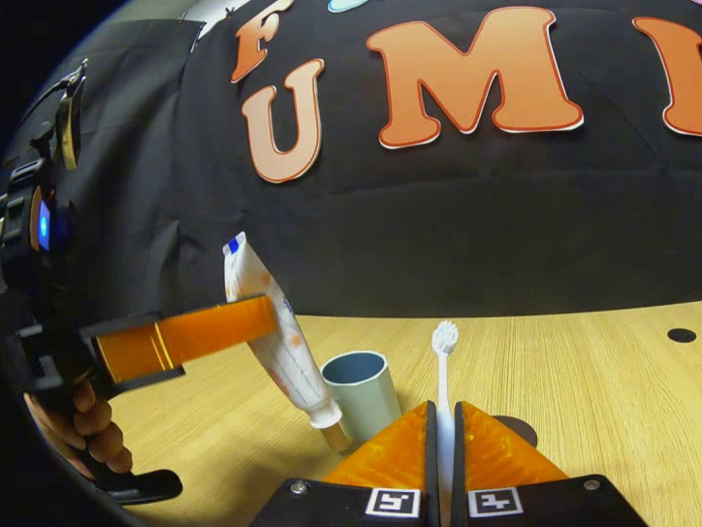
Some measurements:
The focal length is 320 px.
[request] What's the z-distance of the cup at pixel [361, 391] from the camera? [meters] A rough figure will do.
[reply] 0.28 meters
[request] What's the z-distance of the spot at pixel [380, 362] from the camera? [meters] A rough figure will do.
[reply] 0.32 meters
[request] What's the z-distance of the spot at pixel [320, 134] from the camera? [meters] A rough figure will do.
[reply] 0.64 meters
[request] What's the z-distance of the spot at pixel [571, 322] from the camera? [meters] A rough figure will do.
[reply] 0.43 meters
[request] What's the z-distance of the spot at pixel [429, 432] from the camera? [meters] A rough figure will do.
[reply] 0.11 meters
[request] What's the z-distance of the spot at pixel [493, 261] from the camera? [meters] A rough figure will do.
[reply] 0.52 meters
